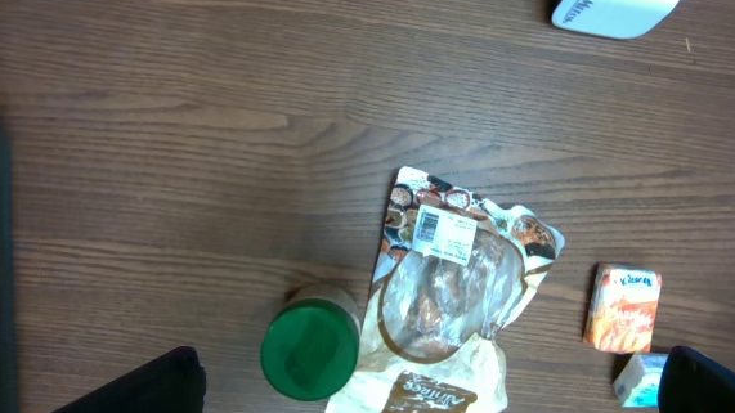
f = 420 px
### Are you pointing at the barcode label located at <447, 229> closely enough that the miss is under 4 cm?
Nope.

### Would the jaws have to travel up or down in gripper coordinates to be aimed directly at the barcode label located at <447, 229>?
Down.

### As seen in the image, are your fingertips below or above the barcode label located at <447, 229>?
Below.

